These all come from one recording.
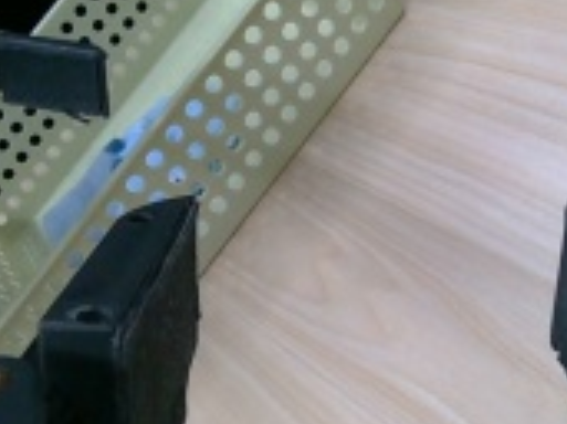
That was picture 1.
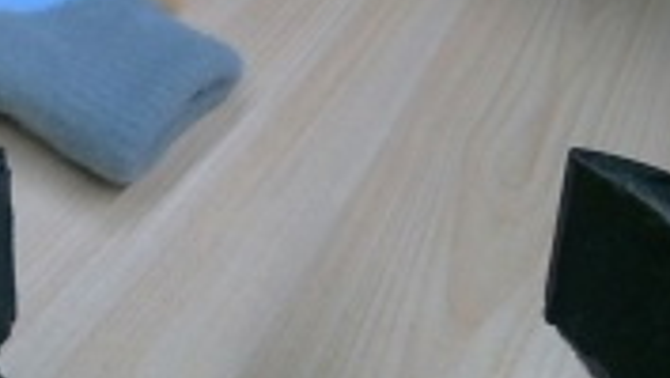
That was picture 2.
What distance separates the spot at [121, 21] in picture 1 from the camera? 51.1 centimeters, roughly.
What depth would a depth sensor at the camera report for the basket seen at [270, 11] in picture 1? The camera is 34.9 centimeters from the basket seen at [270, 11] in picture 1.
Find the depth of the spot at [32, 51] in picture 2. 19.0 centimeters.
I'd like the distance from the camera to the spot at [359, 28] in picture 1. Roughly 38.0 centimeters from the viewpoint.
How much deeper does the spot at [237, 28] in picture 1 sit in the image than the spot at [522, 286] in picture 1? Something like 6.0 centimeters.
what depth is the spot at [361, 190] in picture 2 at Close to 21.4 centimeters.
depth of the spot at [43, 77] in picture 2 It's 18.4 centimeters away.
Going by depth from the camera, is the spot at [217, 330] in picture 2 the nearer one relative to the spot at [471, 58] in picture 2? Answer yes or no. Yes
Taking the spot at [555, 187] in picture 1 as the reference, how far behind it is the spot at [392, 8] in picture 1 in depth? Looks like 10.1 centimeters.
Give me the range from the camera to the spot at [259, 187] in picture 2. Roughly 20.5 centimeters.
